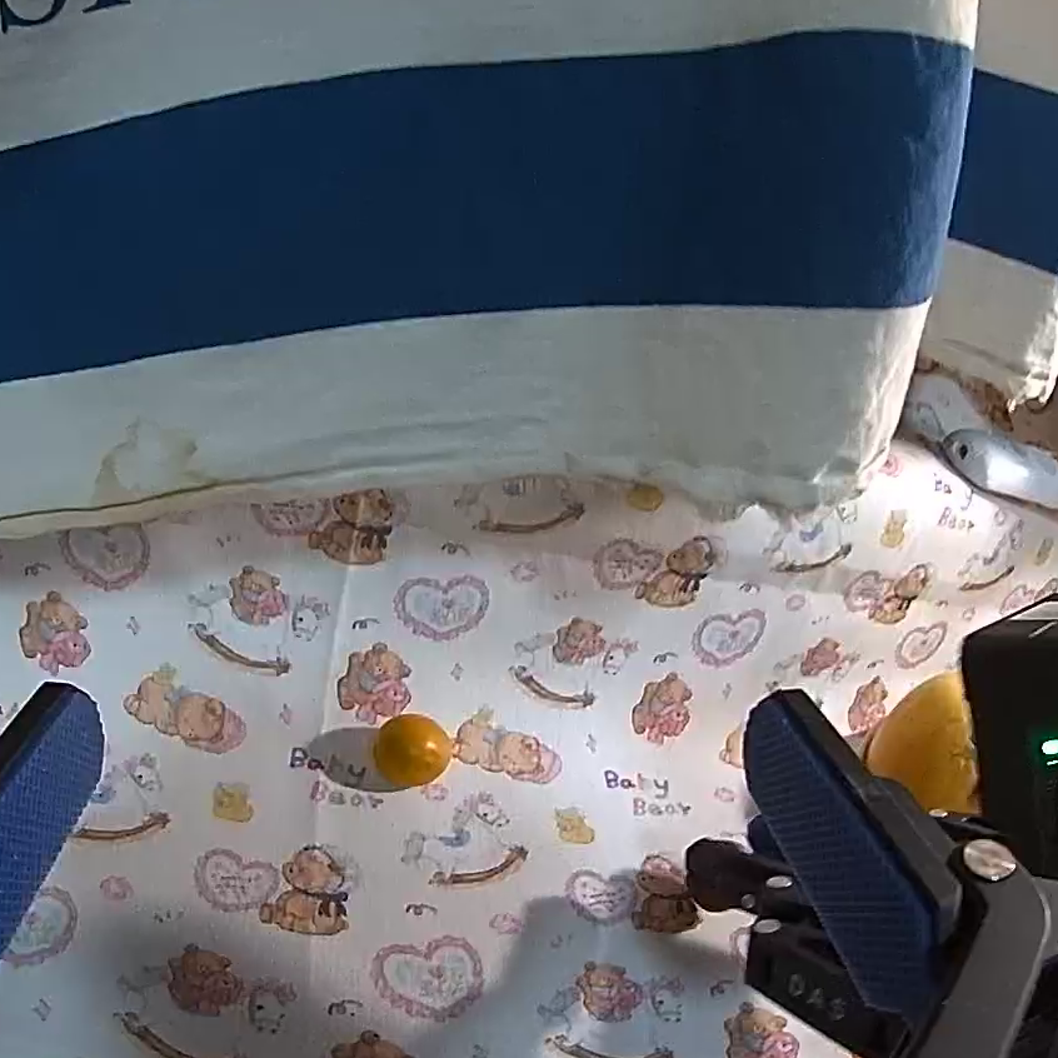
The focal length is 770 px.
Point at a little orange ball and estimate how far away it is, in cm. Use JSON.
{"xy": [410, 748], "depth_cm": 27.5}
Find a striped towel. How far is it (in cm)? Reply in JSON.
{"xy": [133, 70], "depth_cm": 16.8}
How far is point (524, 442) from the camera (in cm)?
20.1
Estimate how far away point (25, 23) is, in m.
0.152
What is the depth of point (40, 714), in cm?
9.7
